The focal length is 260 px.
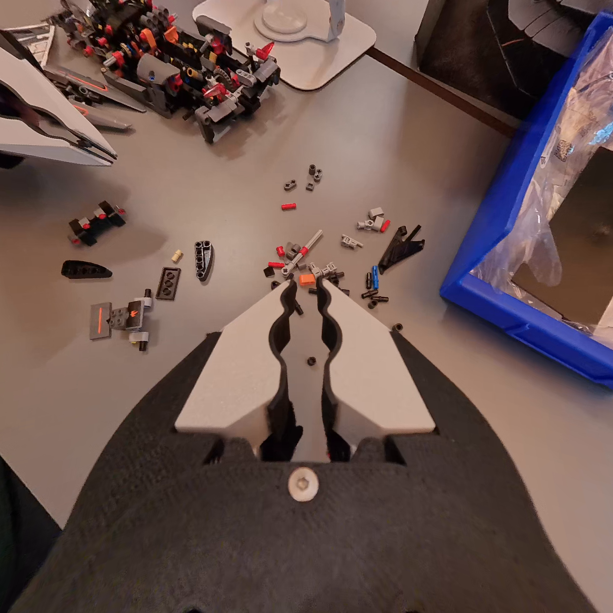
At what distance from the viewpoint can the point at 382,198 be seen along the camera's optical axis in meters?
0.288

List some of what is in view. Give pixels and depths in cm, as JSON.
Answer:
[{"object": "black-and-red block", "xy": [96, 222], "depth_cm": 24.6}, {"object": "flat striped tile", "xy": [100, 321], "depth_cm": 22.8}, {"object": "blue bin", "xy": [497, 281], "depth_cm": 20.4}, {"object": "blue pin", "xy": [374, 276], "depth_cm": 25.2}, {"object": "red bush", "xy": [304, 249], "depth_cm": 25.5}, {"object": "large part-built model", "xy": [171, 67], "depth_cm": 26.4}]

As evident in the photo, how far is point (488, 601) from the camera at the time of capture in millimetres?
37

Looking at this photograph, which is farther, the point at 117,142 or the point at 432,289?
the point at 117,142

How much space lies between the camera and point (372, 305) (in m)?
0.245

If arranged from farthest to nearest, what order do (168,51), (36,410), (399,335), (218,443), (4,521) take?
(168,51)
(4,521)
(36,410)
(399,335)
(218,443)

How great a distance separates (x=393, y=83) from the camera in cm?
34.4

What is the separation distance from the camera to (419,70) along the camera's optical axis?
13.92 inches

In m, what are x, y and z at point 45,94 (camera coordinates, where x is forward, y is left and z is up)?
(0.177, 0.180, 0.146)

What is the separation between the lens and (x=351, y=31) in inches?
14.33

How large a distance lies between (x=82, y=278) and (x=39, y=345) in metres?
0.066

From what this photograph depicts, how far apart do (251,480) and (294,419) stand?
6.93 inches

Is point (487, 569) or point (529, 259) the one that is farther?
point (529, 259)

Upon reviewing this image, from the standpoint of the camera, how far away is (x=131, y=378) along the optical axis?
0.218 meters

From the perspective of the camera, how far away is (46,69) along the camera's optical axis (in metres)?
0.289

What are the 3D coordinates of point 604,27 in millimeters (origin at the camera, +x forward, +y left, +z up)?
(240, -278, 260)

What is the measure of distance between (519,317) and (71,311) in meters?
0.376

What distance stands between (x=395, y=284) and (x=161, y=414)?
23.4cm
